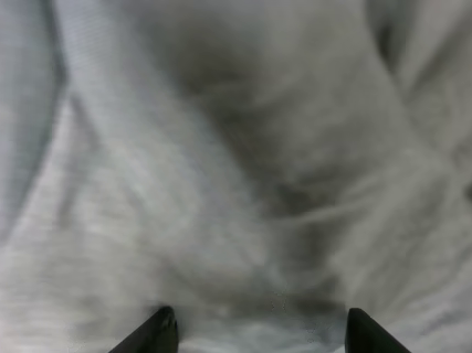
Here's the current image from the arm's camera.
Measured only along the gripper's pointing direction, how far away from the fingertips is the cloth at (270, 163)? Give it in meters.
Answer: 0.012 m
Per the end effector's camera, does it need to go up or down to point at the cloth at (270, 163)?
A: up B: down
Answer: A
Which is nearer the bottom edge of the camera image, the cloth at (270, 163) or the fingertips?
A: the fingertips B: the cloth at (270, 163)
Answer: A
